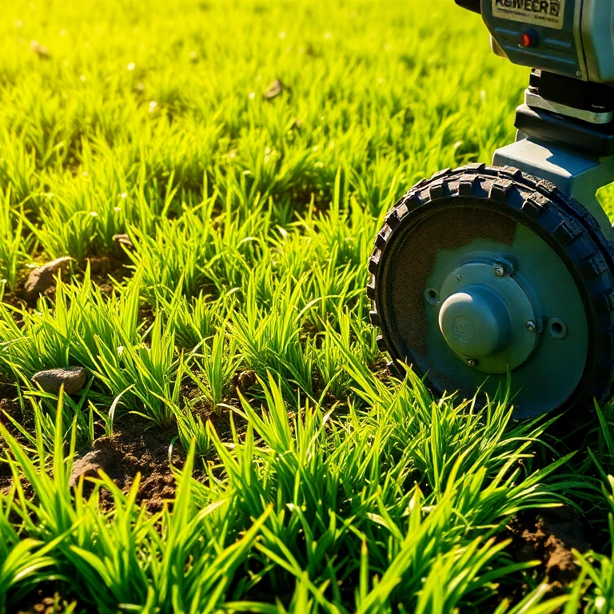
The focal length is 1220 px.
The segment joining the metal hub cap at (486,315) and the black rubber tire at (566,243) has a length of 102 mm.
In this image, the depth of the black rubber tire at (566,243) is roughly 988 mm.
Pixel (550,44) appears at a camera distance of 1028 mm.
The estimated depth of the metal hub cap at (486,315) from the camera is 1050 mm.
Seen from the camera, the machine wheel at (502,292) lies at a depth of 1060 mm.
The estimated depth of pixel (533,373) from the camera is 1086 mm.
